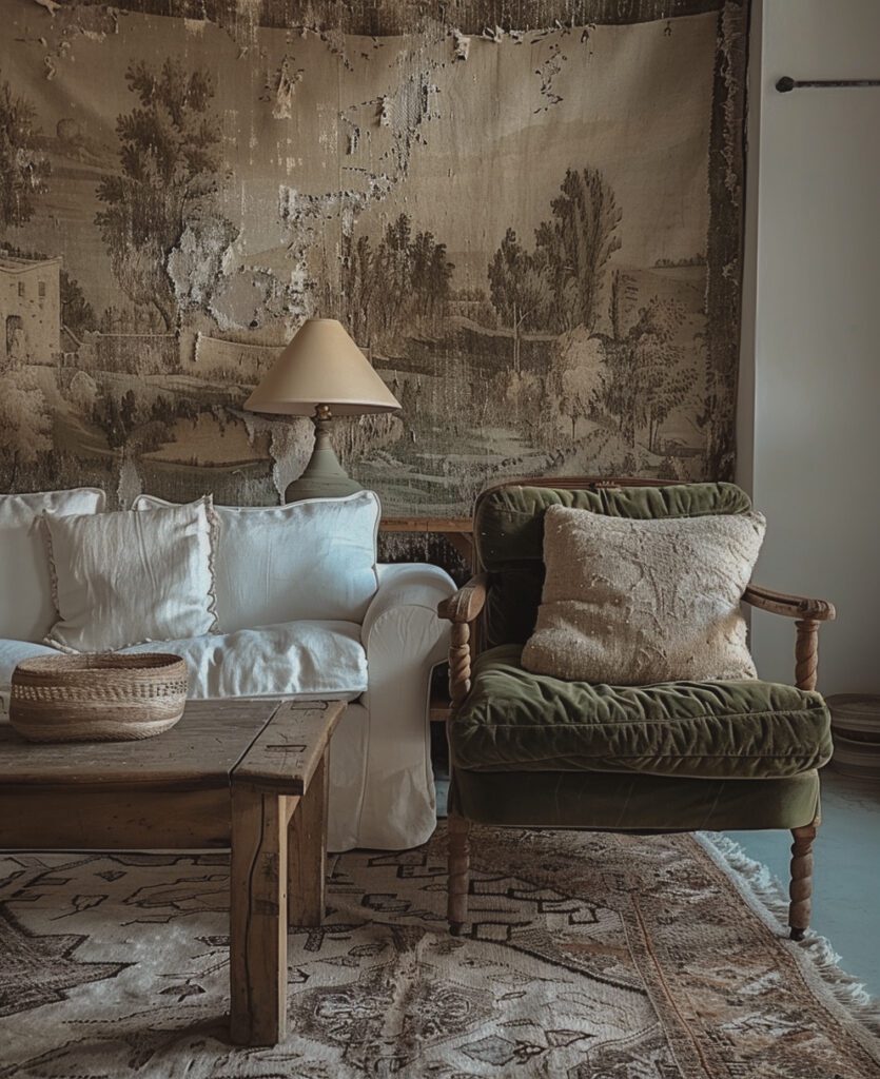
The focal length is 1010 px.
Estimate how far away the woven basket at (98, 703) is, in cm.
158.0
